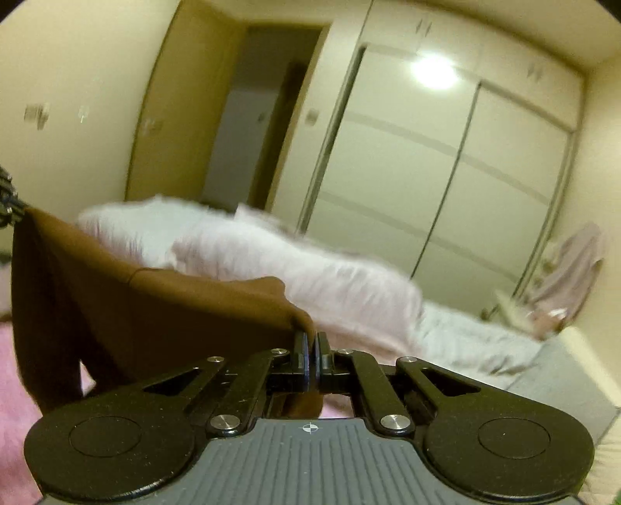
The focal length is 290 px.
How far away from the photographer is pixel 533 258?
1.64m

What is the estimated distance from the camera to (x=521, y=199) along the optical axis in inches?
65.23

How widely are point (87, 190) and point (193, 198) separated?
46.43 inches

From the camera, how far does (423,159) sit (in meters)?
1.89

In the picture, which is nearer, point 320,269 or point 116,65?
point 320,269

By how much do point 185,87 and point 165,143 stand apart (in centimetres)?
50.6

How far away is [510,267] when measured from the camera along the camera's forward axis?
1.79 meters

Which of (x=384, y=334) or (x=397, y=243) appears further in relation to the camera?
(x=397, y=243)

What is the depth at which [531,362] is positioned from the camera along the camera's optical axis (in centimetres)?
61.3

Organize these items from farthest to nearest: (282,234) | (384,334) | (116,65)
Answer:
(116,65) > (282,234) > (384,334)

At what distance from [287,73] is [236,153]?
1051 millimetres

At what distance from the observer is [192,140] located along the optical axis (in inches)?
89.26

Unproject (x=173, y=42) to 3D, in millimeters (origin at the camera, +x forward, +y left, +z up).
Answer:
(1499, 995, 1679)

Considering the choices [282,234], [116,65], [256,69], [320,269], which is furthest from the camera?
[256,69]

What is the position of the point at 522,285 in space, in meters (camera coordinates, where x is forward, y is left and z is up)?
(1.674, -1.618, -0.149)

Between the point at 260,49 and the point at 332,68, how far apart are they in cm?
102.2

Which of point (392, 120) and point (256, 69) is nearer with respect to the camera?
point (392, 120)

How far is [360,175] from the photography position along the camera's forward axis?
2.09m

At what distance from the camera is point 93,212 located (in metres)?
0.95

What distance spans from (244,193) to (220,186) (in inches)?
12.59

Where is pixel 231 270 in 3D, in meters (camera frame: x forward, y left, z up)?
(0.718, 0.187, -0.015)

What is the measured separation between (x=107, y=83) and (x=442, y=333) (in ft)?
7.72

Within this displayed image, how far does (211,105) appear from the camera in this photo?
2.25 m
